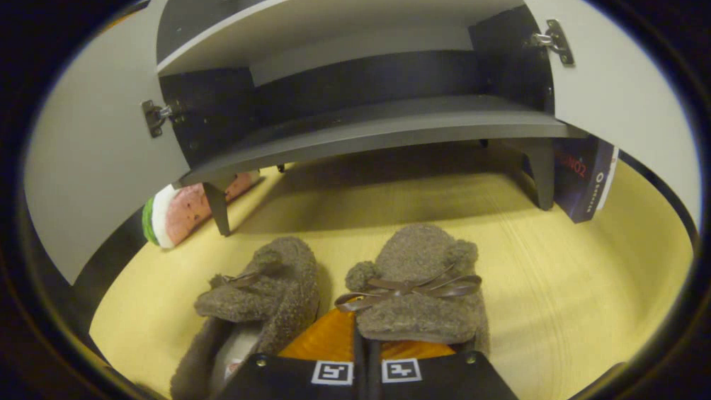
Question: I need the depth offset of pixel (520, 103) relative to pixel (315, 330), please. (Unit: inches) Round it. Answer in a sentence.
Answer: From the viewpoint, pixel (520, 103) is farther than pixel (315, 330) by approximately 5 in.

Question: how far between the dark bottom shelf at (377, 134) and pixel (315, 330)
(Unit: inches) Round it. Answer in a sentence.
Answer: Between the dark bottom shelf at (377, 134) and pixel (315, 330), the distance is 7 in.

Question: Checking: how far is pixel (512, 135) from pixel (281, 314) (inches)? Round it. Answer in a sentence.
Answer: The direct distance between pixel (512, 135) and pixel (281, 314) works out to 10 in.

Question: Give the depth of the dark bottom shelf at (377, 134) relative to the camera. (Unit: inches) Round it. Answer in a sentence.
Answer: The dark bottom shelf at (377, 134) lies at roughly 8 in from the camera.

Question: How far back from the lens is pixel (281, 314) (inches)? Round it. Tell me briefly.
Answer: The photo places pixel (281, 314) at a depth of 5 in.

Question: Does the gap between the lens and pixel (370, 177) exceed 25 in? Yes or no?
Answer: no

